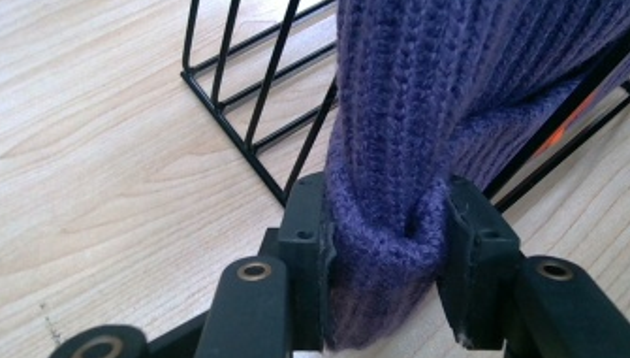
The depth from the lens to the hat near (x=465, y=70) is 7cm.
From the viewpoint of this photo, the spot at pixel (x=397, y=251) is 8cm away.
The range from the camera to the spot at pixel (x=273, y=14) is 25cm.
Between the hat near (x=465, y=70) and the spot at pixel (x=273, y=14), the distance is 20cm.
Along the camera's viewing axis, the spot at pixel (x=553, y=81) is 10cm out.
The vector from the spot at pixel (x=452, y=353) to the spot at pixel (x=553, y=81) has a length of 11cm.
